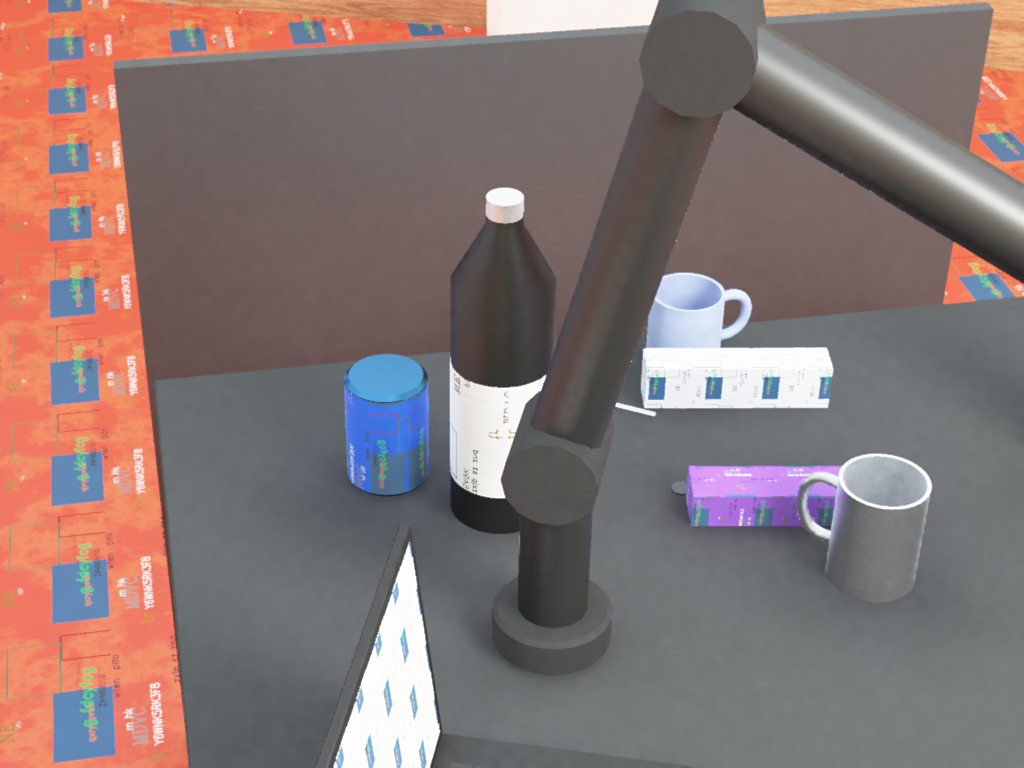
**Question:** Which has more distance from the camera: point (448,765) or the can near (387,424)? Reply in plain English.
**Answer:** The can near (387,424) is further away.

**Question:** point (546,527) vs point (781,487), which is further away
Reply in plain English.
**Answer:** Point (781,487) is the farther one.

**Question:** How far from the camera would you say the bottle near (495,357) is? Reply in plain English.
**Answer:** It's about 1.55 meters away.

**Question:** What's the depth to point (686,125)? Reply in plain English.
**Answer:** About 1.23 meters from the camera.

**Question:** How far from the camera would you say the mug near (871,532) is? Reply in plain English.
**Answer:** Its depth is about 1.54 meters.

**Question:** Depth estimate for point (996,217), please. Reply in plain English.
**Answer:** It's about 1.23 meters away.

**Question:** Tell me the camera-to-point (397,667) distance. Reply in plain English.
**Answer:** Looks like 1.29 meters.

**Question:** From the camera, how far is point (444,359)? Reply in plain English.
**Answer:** 1.88 meters.

